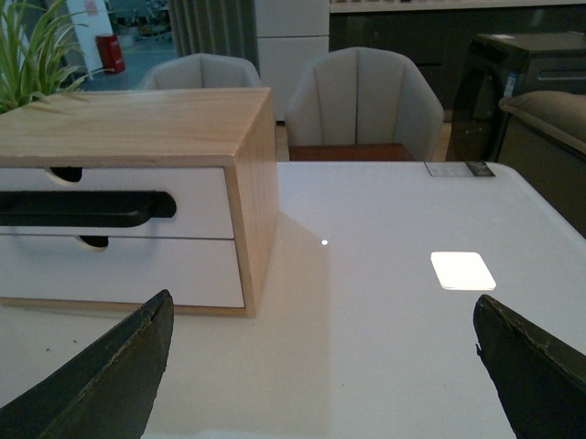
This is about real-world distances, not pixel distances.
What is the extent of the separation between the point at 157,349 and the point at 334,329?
378 millimetres

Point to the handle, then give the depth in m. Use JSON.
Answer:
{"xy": [81, 208], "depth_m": 0.346}

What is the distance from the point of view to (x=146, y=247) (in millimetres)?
394

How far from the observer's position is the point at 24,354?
41.7cm

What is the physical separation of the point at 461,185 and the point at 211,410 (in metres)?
0.66

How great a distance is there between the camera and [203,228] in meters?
0.37

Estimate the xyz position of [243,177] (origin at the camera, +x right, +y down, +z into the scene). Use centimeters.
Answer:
(-5.0, -4.5, 36.1)

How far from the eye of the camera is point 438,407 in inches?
14.13

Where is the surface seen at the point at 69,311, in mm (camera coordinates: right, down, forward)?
(-291, 114, 470)

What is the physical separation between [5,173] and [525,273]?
2.162 ft

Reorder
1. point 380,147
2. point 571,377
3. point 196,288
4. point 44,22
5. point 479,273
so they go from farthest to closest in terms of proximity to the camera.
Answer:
point 380,147, point 44,22, point 479,273, point 196,288, point 571,377

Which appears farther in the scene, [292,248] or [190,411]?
[292,248]

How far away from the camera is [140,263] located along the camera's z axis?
409 mm

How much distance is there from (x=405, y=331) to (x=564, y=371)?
39.4 centimetres

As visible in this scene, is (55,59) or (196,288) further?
(55,59)

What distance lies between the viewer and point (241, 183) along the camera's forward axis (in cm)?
35.3

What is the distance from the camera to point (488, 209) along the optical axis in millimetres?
687

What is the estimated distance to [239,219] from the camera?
365 millimetres
